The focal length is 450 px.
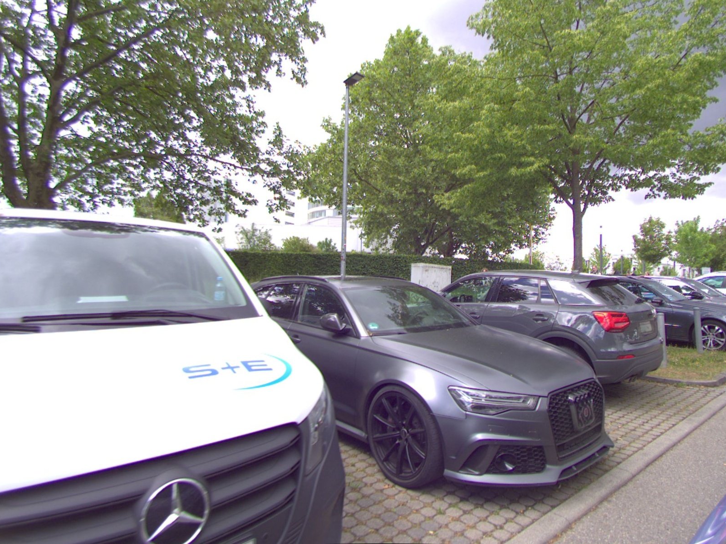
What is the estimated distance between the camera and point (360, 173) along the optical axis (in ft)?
77.8

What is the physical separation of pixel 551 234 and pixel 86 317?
35550 mm

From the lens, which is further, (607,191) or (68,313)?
(607,191)

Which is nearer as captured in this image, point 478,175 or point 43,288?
point 43,288

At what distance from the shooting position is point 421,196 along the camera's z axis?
21075mm

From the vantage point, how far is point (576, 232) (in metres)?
8.49

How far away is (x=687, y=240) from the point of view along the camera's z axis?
1392 inches

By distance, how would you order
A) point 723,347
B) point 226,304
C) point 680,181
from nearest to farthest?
point 226,304
point 723,347
point 680,181

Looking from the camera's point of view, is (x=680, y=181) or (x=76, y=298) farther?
(x=680, y=181)

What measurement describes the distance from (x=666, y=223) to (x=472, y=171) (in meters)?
27.7

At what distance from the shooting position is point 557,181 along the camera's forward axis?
909 centimetres

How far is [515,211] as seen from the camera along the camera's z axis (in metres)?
21.1

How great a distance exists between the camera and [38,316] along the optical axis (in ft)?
6.43

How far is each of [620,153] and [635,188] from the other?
98 centimetres

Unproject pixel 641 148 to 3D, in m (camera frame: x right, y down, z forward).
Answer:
(4.38, -1.87, 6.85)

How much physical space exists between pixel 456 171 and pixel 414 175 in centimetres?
1152

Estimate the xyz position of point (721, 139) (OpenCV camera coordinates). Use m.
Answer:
(5.36, -1.90, 6.46)

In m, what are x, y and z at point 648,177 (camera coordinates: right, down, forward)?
(5.65, -1.79, 8.64)

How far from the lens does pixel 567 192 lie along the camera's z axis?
9522 mm

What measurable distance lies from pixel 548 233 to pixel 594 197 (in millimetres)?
25381

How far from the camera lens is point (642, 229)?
29.2 m

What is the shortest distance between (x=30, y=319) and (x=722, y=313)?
34.6 feet

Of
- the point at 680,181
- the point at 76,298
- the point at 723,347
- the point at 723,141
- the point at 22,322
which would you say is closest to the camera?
the point at 22,322
